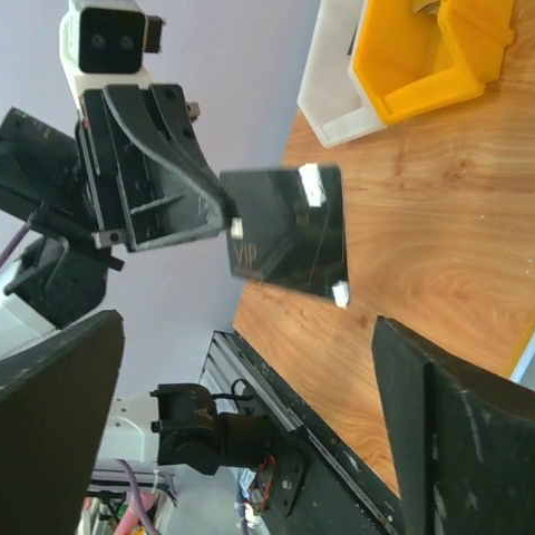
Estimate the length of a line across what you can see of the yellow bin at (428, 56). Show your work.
Real size ≈ 13.3 cm
Opposite edges: (354, 61), (502, 61)
Apparent size = 502 − 354 = 148 px
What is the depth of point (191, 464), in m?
0.524
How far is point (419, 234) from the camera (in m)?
0.441
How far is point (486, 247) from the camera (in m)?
0.368
